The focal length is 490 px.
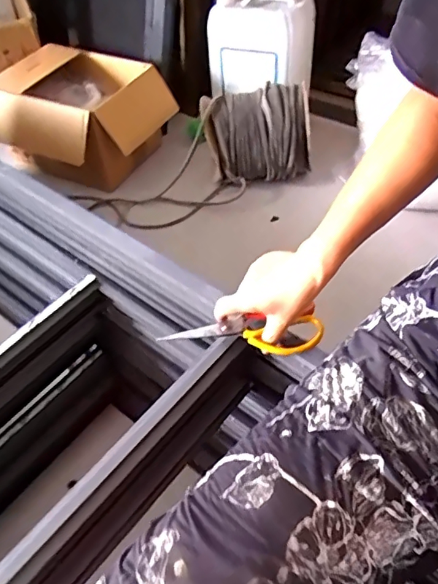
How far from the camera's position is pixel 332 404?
410 mm

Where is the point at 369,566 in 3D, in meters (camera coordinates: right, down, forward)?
(0.116, 0.211, 0.383)

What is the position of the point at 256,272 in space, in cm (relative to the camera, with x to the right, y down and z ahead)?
(4.5, -2.3, 58.6)

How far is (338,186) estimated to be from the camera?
1465 mm

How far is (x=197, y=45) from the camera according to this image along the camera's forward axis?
1581 mm

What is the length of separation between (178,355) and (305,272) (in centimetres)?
31.2

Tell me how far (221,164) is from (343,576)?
1.15 m

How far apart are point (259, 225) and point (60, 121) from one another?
0.61 meters

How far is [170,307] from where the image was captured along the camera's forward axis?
76.3 cm

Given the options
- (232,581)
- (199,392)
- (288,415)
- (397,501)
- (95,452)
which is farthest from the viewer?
(95,452)

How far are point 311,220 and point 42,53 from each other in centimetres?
95.7

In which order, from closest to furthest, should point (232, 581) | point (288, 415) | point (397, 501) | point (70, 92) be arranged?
point (232, 581) → point (397, 501) → point (288, 415) → point (70, 92)

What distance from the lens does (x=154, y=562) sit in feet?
1.17

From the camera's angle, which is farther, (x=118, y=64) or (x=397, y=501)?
(x=118, y=64)

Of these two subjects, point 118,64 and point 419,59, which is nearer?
point 419,59

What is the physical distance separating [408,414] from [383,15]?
1.97 metres

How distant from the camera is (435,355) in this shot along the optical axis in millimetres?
419

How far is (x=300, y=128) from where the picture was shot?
4.403 ft

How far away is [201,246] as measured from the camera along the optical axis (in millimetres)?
1400

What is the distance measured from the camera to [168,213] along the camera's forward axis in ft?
4.66

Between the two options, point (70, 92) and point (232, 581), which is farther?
point (70, 92)

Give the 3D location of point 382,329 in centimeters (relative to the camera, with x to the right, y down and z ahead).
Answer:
(15.2, 3.5, 46.1)

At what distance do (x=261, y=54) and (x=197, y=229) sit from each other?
1.908 feet
